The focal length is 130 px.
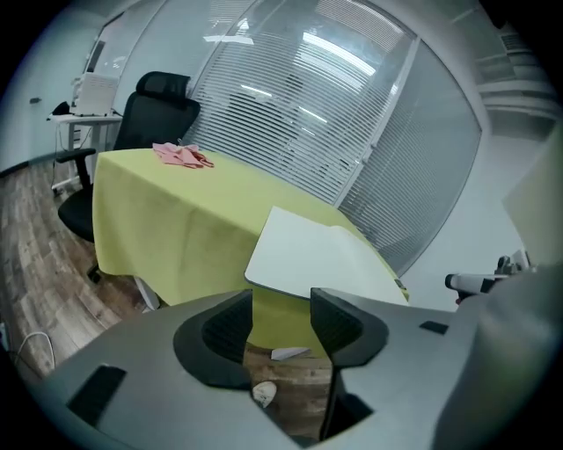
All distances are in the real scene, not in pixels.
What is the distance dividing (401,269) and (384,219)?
69.7 cm

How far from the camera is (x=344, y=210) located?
2.585 ft

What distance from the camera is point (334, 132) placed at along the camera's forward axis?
0.590m

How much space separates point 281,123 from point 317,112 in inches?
7.56

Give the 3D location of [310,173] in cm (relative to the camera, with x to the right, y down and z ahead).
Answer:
(15.8, -28.3, 69.4)

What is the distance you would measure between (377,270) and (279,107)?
78.5 cm

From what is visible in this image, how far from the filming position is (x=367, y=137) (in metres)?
0.584

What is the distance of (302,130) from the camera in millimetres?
597

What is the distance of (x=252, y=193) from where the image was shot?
29.5 centimetres

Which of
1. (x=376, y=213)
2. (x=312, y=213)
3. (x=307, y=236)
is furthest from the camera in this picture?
(x=376, y=213)

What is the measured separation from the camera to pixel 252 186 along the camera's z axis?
13.65 inches

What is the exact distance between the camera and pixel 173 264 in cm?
18.6

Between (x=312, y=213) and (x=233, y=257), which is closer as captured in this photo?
(x=233, y=257)

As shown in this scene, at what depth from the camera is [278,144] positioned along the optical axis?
63.3cm

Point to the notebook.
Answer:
[321,256]

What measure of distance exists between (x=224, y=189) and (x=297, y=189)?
1.574ft

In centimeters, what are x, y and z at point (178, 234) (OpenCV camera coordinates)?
(-15.6, 1.4, 16.8)

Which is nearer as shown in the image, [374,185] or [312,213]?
[312,213]
